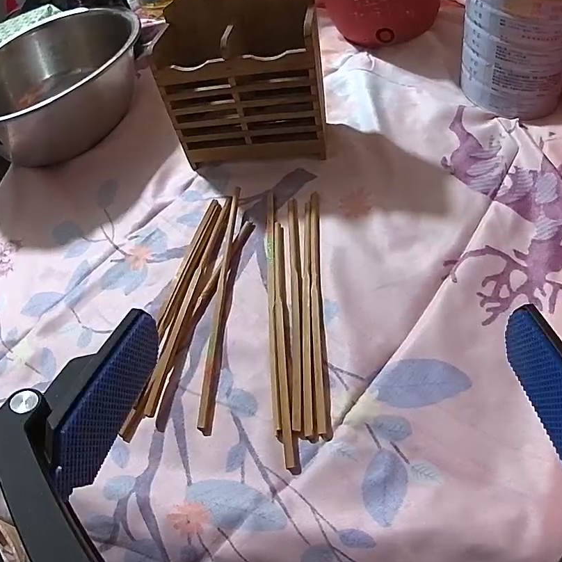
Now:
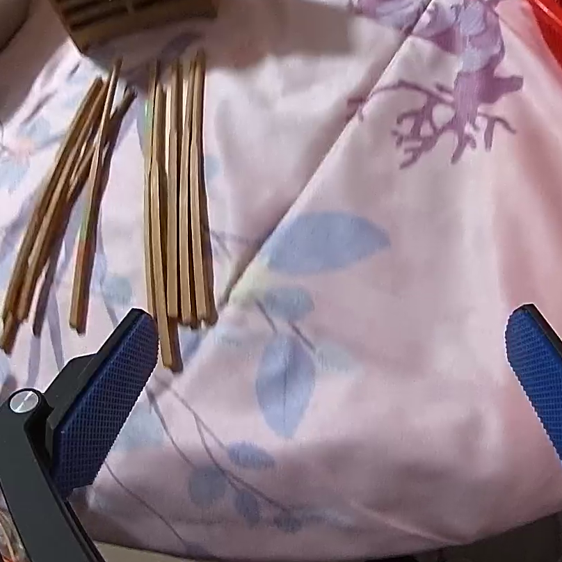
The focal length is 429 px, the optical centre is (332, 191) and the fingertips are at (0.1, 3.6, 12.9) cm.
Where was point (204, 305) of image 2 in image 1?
[323, 425]
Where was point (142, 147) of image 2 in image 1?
[264, 280]
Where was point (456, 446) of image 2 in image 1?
[506, 535]
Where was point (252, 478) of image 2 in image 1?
[355, 554]
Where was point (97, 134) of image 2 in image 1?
[218, 258]
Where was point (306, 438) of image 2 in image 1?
[399, 527]
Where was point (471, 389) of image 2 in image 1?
[522, 497]
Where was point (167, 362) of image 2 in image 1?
[290, 465]
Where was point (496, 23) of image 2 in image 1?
out of view
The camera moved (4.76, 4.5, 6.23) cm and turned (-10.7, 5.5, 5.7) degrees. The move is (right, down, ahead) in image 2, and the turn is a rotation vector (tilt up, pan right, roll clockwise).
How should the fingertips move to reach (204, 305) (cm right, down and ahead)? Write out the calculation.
Same point in image 1: (323, 425)
Lens distortion: too large to triangulate
Depth by eye ≈ 20.7 cm
Right of the camera ≈ -6.6 cm
Down from the camera ≈ 5.8 cm
From the fingertips = (right, down, depth) − fingertips = (-6.6, 5.8, 20.7) − (0.1, 3.6, 12.9) = (-6.7, 2.2, 7.8) cm
Between the fingers? no
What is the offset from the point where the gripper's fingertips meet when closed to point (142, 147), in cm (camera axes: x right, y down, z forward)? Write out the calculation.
Same point in image 1: (264, 280)
Lens distortion: too large to triangulate
Depth by eye ≈ 27.0 cm
Right of the camera ≈ -12.9 cm
Down from the camera ≈ -2.9 cm
From the fingertips = (right, down, depth) − fingertips = (-12.9, -2.9, 27.0) − (0.1, 3.6, 12.9) = (-13.0, -6.5, 14.1) cm
Between the fingers? no
